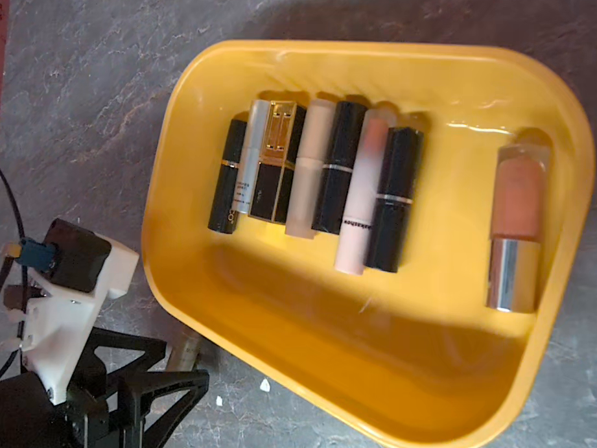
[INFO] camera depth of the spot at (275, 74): 11.1 in
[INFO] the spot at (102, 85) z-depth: 18.3 in
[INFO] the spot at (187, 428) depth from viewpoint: 13.9 in
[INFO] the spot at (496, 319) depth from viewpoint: 9.2 in
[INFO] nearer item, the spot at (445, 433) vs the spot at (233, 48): the spot at (445, 433)
